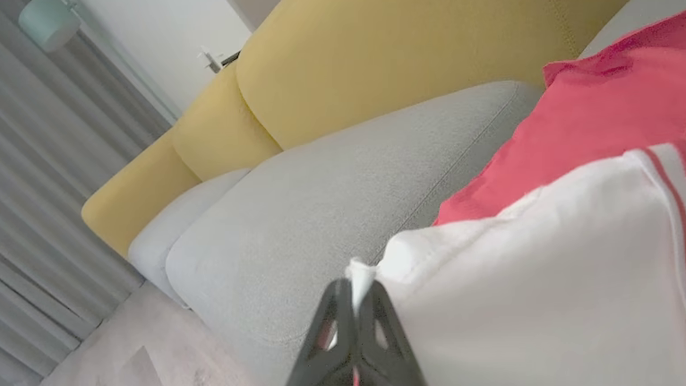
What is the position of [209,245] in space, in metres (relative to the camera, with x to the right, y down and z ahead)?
(-0.293, 0.116, 0.956)

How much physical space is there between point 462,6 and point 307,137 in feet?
2.409

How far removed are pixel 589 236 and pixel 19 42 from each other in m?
3.785

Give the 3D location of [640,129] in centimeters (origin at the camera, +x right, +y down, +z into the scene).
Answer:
(19.4, -4.2, 28.4)

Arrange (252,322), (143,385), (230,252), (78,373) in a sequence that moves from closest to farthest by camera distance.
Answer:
(252,322)
(230,252)
(143,385)
(78,373)

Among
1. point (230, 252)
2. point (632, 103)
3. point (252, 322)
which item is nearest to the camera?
point (632, 103)

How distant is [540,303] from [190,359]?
1609 mm

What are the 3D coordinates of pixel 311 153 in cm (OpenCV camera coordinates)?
(-7.3, -8.8, 103.4)

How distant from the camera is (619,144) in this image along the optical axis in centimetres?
28.6

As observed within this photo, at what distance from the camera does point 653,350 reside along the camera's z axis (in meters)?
0.118

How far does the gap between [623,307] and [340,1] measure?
911mm

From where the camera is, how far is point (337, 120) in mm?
1213

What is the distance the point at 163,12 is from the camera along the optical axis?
2.191m

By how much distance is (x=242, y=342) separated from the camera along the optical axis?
1.911ft

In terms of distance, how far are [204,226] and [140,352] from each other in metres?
1.153

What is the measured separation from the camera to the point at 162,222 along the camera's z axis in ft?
6.449

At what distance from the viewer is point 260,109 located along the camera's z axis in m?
1.508

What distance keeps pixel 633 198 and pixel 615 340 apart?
0.153 feet

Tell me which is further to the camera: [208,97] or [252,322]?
[208,97]

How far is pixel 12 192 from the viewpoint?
114.66 inches

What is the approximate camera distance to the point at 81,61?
10.496 ft

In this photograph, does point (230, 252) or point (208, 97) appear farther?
point (208, 97)
